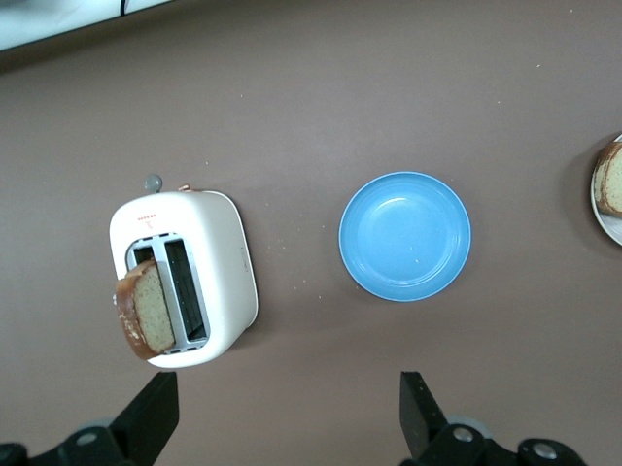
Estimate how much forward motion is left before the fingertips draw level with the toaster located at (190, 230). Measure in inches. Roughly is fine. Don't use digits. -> Twelve inches
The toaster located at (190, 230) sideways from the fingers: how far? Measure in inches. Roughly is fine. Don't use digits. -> Left by six inches
